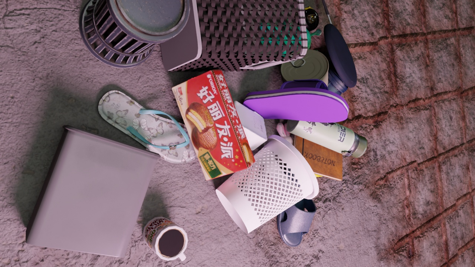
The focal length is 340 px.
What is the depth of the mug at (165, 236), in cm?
77.6
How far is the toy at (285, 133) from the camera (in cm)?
98.0
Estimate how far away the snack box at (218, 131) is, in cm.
79.4
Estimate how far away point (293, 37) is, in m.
0.933
